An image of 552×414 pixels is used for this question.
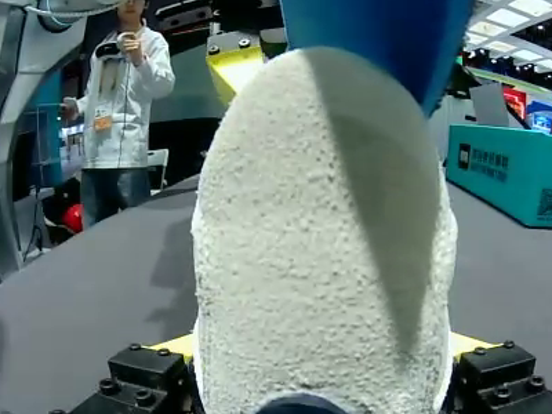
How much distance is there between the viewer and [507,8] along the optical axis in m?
3.904

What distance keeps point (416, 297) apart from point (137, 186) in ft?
4.451

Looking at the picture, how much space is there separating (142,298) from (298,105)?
192mm

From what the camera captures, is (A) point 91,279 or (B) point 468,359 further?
(A) point 91,279

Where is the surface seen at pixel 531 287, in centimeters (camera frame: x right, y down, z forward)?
(21.5, 6.6, 17.0)

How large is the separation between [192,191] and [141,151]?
860 mm

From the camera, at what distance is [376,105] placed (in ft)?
0.200

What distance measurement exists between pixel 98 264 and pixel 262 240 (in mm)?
261

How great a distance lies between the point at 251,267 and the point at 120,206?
1358 mm

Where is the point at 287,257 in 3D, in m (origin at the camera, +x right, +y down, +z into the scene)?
(0.002, 0.010, 0.060)

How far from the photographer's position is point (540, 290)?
0.534ft

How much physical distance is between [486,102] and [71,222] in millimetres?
2003

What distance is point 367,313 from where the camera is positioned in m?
0.055

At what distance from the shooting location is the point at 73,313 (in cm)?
17.0

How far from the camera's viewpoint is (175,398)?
0.067 metres

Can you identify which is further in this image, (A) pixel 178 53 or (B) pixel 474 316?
(A) pixel 178 53

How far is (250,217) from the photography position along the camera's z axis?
0.209 ft

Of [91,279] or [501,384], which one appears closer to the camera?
[501,384]

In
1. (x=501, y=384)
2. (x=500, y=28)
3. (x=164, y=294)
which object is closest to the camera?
(x=501, y=384)

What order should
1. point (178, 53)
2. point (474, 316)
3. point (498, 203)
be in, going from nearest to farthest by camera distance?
point (474, 316) → point (498, 203) → point (178, 53)

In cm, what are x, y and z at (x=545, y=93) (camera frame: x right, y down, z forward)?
(652.2, -310.1, 453.6)

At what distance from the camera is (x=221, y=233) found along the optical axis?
65 millimetres

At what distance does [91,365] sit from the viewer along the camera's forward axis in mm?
126
